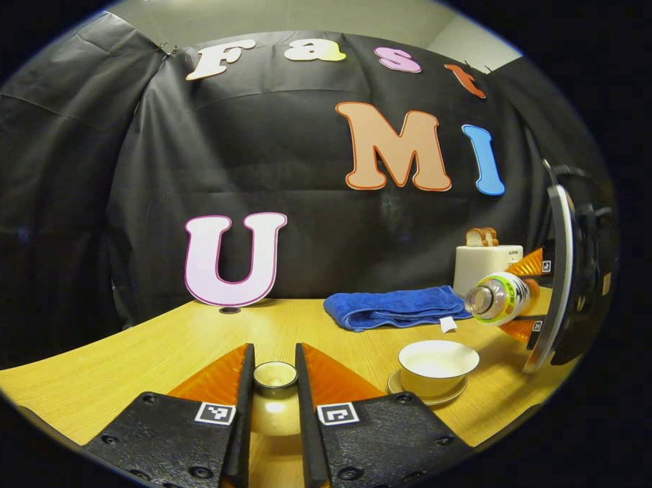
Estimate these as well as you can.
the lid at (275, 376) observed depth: 3.7 in
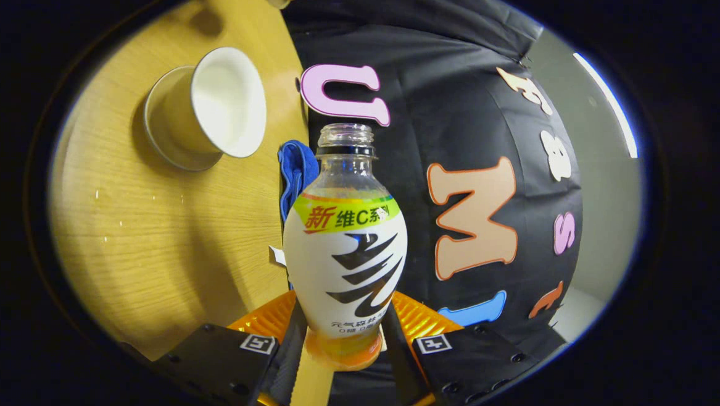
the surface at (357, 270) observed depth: 3.0 in
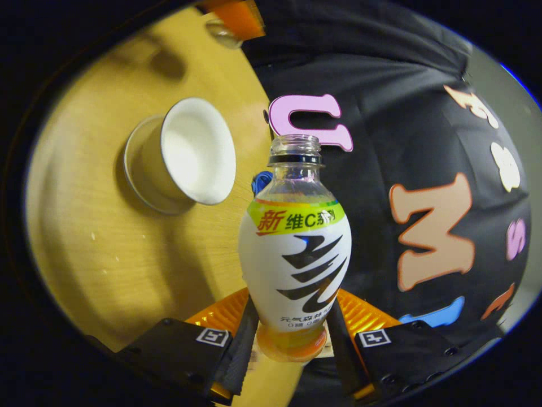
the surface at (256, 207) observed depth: 3.5 in
